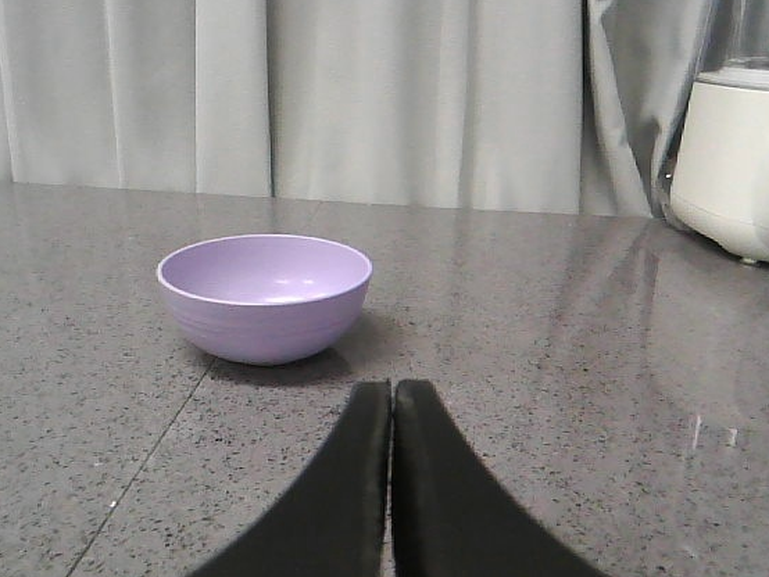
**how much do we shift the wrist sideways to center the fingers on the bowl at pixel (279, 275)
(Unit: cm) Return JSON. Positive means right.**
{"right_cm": -7.9}

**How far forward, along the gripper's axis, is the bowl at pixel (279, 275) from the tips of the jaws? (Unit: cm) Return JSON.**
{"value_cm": 36.2}

